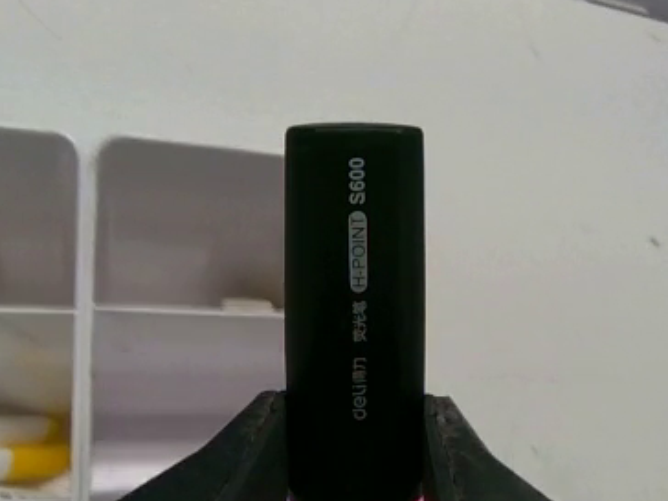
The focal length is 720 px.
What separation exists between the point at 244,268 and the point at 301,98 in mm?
171

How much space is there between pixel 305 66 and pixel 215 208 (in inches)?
8.35

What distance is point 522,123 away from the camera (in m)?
0.48

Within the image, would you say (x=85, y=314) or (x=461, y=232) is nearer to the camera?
(x=85, y=314)

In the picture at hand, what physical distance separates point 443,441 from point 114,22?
14.61 inches

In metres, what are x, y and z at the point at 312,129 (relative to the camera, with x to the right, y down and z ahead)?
(-0.003, -0.020, 0.127)

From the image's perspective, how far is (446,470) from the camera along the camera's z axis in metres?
0.10

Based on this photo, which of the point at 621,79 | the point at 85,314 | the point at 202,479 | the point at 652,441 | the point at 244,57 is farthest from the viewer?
the point at 621,79

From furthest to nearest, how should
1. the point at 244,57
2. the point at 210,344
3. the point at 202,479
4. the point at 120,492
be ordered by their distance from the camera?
the point at 244,57, the point at 120,492, the point at 210,344, the point at 202,479

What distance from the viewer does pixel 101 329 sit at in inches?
8.91

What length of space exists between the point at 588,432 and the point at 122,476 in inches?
9.62

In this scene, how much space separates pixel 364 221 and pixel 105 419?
21.8cm

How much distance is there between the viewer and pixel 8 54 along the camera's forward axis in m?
0.39

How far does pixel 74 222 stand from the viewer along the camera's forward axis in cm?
24.1

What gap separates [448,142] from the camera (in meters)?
0.46

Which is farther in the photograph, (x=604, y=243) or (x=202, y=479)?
(x=604, y=243)

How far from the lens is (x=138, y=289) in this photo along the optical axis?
300mm

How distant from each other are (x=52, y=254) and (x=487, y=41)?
356 mm

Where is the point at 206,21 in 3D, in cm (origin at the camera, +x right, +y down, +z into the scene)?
(-7.3, -13.2, 44.0)

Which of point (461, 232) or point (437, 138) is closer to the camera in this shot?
point (461, 232)

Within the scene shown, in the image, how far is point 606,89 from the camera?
1.742 ft

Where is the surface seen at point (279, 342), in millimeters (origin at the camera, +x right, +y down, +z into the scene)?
(-19, 32, 251)

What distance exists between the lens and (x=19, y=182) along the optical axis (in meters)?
0.23
